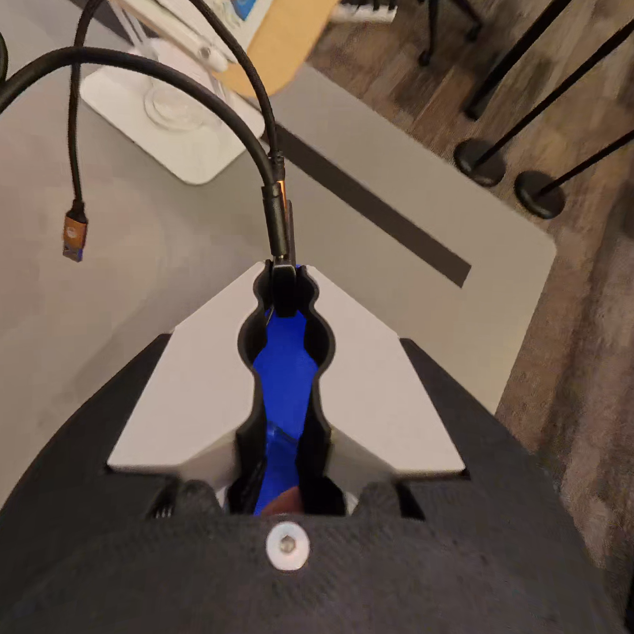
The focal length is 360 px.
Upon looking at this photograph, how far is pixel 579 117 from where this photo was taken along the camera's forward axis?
1.94 metres

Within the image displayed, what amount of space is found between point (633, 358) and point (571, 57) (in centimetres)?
170.5

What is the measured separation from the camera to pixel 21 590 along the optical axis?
46 mm

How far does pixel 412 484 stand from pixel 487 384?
509 millimetres

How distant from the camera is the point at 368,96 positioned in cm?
155.3

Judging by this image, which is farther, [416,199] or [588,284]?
[588,284]

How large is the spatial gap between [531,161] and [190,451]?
6.908 ft

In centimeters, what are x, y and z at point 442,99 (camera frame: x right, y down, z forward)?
(57.5, -102.6, 168.4)

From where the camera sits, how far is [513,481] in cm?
6.7

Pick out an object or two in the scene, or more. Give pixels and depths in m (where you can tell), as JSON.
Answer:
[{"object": "grey table", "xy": [0, 291], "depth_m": 0.367}, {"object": "loose copper-coloured connector", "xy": [74, 232], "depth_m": 0.284}, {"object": "usb-c cable", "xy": [275, 220]}]

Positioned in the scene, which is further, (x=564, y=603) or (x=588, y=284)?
(x=588, y=284)

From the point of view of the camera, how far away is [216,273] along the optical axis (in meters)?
0.45

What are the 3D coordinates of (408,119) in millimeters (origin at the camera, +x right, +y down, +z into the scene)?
(394, -881, 1585)

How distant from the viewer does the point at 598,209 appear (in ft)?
5.85

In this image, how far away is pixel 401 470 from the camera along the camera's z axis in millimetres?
66

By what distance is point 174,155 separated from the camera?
1.531 feet

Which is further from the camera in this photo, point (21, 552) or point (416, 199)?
point (416, 199)

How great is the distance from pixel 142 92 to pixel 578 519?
1720 millimetres
